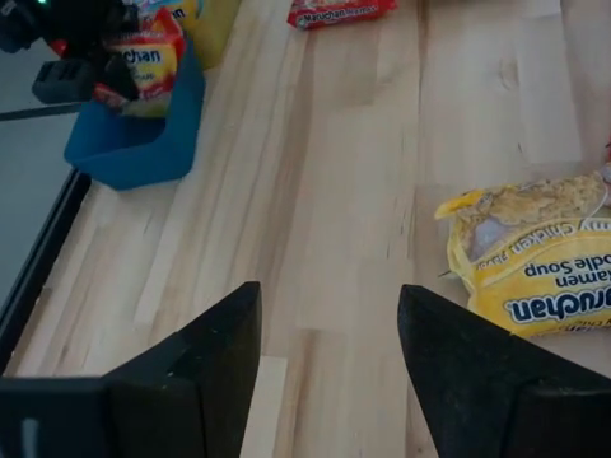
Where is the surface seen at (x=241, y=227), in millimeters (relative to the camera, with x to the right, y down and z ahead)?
(-63, -2, 402)

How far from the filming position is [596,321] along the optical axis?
0.864 feet

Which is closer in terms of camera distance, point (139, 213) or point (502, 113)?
point (502, 113)

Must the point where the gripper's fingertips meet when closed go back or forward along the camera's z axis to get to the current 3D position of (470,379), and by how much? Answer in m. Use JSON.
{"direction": "back", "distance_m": 0.038}

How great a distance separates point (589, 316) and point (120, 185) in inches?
17.94

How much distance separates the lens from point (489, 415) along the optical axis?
2.58 inches

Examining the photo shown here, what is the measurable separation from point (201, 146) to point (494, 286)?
34.6 cm

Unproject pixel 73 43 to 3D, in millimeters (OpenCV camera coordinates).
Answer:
(-223, -178, 391)

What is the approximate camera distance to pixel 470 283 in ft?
0.924

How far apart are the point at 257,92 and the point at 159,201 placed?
176 millimetres

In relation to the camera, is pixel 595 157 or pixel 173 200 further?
pixel 173 200

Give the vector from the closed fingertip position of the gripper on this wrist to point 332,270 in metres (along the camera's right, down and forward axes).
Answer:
(0.015, 0.015, 0.243)

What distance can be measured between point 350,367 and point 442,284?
95 mm

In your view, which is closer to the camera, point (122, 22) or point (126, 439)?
point (126, 439)

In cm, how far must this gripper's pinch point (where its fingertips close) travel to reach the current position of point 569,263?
22.4

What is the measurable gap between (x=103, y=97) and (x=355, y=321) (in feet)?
1.115

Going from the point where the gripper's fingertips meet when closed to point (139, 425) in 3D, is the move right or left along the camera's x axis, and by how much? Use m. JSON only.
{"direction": "left", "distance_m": 0.025}

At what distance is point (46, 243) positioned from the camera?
44.7 centimetres

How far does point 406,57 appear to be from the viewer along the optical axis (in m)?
0.458

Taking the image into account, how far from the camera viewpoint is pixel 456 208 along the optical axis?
311mm

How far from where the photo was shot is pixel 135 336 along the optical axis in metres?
0.372

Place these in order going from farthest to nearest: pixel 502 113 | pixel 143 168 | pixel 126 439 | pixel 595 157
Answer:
pixel 143 168 → pixel 502 113 → pixel 595 157 → pixel 126 439

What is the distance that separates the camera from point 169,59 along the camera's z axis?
420 millimetres

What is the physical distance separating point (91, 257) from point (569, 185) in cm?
44.4

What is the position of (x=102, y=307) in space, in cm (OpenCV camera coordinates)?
(-20.0, 7.7, 39.9)

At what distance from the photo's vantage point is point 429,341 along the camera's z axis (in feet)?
0.283

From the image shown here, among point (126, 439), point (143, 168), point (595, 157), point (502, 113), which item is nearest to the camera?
point (126, 439)
